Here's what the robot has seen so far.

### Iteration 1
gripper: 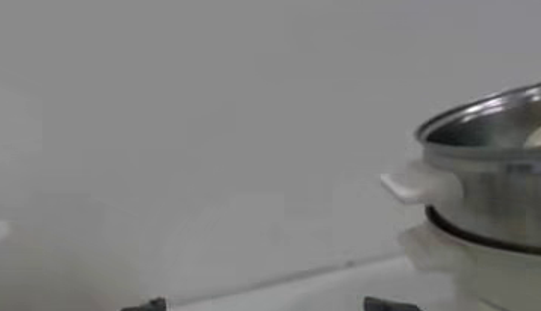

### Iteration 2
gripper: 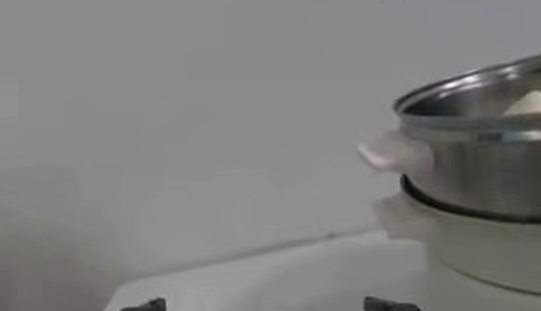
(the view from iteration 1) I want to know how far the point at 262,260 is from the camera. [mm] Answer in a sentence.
The distance between the lens and the point at 262,260 is 734 millimetres.
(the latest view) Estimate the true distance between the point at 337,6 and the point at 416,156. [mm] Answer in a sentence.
As the crow flies, the point at 337,6 to the point at 416,156 is 354 millimetres.
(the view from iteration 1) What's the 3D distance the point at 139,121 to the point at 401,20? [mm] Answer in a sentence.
The distance of the point at 139,121 from the point at 401,20 is about 376 millimetres.
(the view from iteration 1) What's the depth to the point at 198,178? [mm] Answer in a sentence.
The point at 198,178 lies at roughly 706 millimetres from the camera.
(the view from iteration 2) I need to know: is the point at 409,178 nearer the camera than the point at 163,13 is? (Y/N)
Y.
